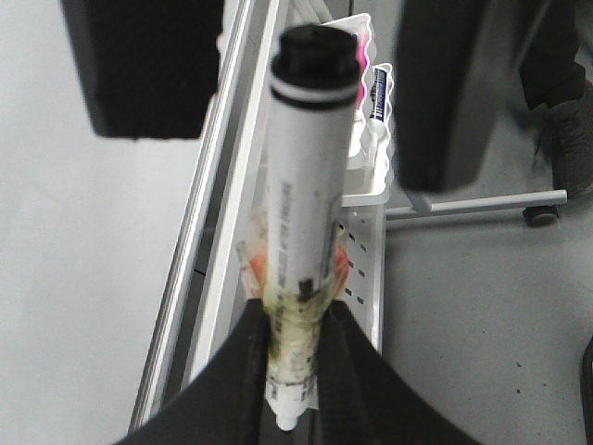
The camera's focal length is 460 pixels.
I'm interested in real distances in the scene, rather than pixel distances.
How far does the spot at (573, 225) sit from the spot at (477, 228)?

About 7.4 inches.

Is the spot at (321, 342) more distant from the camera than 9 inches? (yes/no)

no

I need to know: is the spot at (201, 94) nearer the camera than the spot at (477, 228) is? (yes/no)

yes

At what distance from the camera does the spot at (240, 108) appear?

16.8 inches.

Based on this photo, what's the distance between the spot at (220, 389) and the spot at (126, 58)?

2.2 inches

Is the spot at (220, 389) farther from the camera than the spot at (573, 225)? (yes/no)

no

